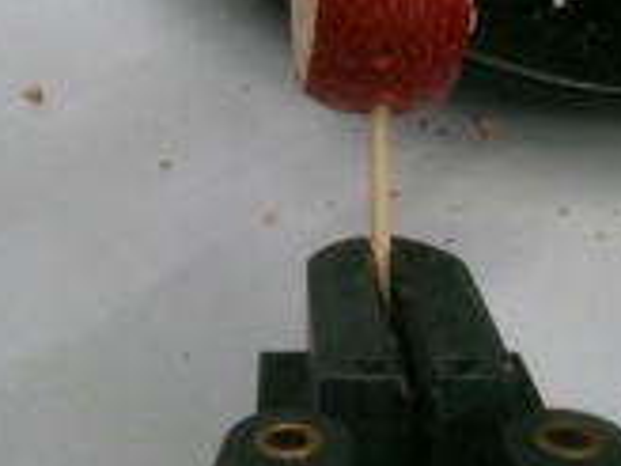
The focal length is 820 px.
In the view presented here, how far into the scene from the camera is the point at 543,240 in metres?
0.170

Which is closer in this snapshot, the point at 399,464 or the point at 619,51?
the point at 399,464

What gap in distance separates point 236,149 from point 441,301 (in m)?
0.092

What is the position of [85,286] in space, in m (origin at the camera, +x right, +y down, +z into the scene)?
(-0.040, 0.010, 0.146)

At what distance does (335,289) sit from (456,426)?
0.023m

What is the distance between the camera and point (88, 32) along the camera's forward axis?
0.184 metres

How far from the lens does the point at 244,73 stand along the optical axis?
7.23 inches

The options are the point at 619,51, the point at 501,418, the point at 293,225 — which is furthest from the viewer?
the point at 619,51

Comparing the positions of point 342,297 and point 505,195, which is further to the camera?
point 505,195

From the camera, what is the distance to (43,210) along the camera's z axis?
0.507 feet

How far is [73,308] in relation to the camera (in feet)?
0.470

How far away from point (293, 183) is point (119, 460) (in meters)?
0.066

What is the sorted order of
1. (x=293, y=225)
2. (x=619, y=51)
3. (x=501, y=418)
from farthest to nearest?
(x=619, y=51)
(x=293, y=225)
(x=501, y=418)

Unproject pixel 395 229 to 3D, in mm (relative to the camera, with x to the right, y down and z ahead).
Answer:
(17, -1, 166)

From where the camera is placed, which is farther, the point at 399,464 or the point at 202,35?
the point at 202,35

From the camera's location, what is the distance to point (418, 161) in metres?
0.177

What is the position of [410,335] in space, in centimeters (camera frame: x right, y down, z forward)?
(1.0, 1.1, 8.4)

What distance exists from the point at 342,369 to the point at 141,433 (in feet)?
0.213

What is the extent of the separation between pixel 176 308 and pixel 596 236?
89 mm

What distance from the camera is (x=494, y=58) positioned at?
164 millimetres

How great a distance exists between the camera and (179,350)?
0.142 meters

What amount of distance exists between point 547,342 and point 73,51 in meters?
0.116

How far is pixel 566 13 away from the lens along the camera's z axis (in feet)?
0.641
